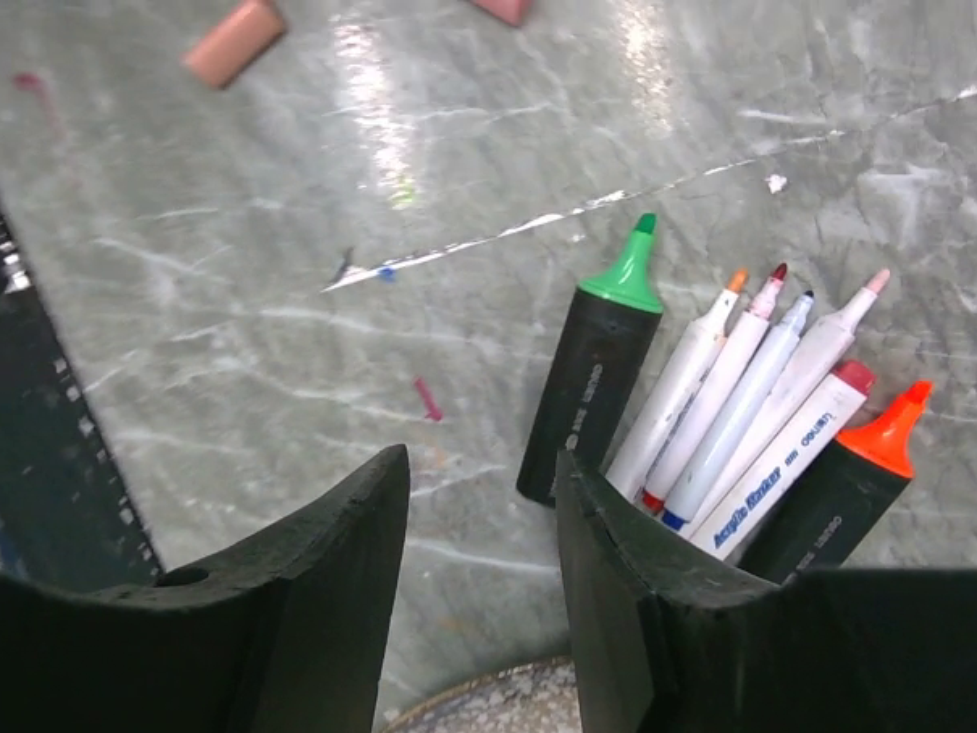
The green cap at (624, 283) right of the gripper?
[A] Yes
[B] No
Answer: A
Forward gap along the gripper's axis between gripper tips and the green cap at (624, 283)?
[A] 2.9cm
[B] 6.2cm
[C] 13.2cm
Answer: B
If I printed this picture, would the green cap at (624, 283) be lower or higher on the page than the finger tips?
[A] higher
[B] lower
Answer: A
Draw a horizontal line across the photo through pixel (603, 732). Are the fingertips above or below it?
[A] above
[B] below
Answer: A
